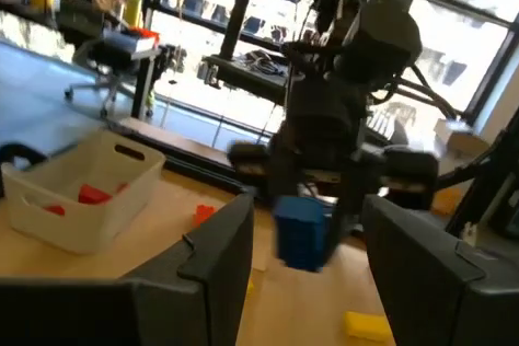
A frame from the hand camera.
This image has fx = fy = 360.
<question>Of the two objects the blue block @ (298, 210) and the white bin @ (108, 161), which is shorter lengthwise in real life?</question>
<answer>the blue block</answer>
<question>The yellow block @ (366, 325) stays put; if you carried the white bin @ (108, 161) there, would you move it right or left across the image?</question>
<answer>right</answer>
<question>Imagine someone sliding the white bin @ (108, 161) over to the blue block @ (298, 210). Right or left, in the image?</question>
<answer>right</answer>
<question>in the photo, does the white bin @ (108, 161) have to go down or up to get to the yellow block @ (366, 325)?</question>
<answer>down</answer>
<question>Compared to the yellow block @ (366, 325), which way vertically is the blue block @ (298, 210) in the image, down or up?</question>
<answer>up</answer>
